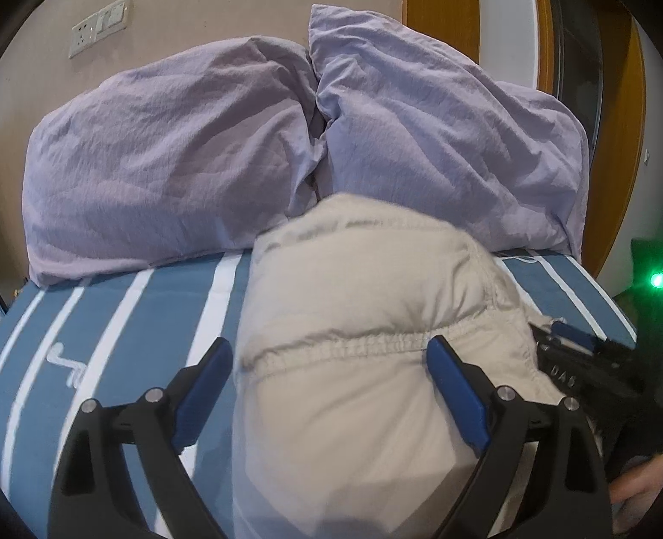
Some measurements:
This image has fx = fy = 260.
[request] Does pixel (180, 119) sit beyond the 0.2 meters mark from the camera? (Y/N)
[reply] Y
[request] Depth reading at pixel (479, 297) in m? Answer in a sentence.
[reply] The distance from the camera to pixel (479, 297) is 0.12 meters.
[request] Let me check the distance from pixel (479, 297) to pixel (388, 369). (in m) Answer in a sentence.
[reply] Pixel (388, 369) lies at a distance from pixel (479, 297) of about 0.06 meters.
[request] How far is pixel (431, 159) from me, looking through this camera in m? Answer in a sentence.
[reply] The depth of pixel (431, 159) is 0.29 meters.
